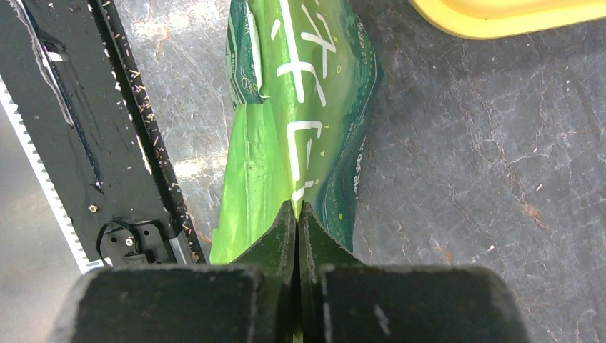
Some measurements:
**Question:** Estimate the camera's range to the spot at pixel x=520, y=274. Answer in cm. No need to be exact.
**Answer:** 35

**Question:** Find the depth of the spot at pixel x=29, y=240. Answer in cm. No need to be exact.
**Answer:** 36

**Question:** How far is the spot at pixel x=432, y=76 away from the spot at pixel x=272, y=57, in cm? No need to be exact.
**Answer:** 24

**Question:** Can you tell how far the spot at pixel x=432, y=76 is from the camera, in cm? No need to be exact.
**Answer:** 30

